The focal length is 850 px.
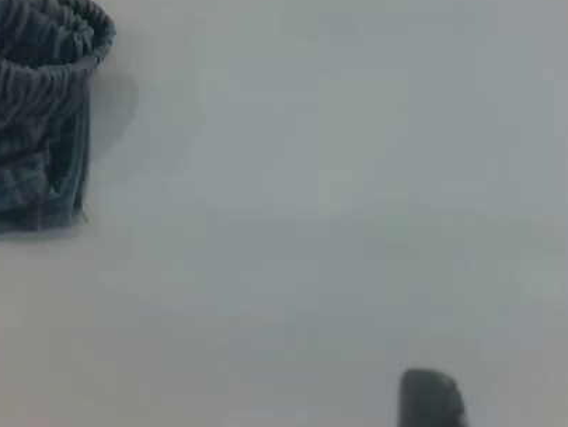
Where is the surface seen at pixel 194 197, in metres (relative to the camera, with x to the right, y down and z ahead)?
(-0.051, -0.009, 0.489)

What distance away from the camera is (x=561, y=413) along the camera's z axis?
413 millimetres

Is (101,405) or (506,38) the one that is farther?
(506,38)

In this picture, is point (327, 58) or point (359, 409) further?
point (327, 58)

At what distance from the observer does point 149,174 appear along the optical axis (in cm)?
49.9

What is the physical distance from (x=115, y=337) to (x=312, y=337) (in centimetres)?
10.1

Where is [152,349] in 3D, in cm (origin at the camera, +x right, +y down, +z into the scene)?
(-6.7, 6.9, 43.8)

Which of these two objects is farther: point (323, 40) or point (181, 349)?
point (323, 40)

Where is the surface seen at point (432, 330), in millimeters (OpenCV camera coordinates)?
(76, 60, 437)

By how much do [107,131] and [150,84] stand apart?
0.043 meters

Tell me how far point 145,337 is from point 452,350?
0.157m

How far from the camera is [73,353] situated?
0.439 metres

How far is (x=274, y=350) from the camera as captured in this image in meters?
0.435

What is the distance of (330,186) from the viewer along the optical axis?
0.489 meters

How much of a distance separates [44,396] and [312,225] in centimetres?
16.4

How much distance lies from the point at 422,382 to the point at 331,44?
23.5cm

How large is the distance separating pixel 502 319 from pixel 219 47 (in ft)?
0.824

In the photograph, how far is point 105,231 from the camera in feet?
1.572

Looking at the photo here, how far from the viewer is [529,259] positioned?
45.9 cm

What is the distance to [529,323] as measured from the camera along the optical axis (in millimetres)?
438

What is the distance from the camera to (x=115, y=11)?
1.878 feet
